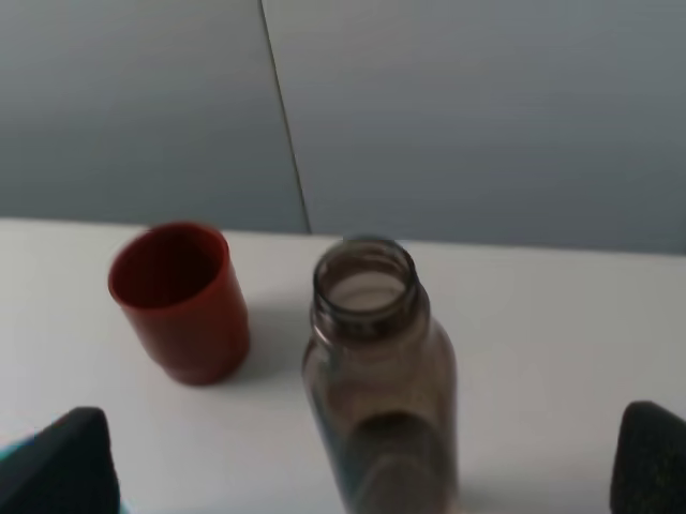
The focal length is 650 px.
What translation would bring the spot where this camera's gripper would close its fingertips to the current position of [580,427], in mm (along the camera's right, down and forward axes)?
(147, 78, 298)

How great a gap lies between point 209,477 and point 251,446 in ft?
0.105

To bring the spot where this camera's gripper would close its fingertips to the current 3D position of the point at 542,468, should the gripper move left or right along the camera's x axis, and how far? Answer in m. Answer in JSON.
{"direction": "right", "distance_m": 0.118}

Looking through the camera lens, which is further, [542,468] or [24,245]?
[24,245]

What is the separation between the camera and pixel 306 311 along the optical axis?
0.502 metres

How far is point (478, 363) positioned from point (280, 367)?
14.1cm

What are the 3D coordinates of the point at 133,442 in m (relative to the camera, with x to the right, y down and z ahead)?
(-0.144, 0.125, 0.446)

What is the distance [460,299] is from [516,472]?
13.9 cm

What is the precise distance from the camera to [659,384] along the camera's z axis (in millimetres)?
435

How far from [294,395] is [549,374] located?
0.175m

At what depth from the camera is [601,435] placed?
1.357ft

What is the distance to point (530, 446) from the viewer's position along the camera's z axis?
0.413m

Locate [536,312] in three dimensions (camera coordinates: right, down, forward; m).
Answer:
(0.141, 0.040, 0.483)

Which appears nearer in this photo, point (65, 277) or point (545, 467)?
point (545, 467)

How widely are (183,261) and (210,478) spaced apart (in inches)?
5.70

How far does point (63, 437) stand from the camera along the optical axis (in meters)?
0.106

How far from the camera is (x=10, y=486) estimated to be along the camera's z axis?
0.092 m

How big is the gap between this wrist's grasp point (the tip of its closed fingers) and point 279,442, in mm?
328

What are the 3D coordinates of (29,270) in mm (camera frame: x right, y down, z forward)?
(-268, 11, 560)

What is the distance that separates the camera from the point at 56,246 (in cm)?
57.6

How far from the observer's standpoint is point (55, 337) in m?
0.513

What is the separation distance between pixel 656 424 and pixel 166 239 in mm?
383

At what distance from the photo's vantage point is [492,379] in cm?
44.8
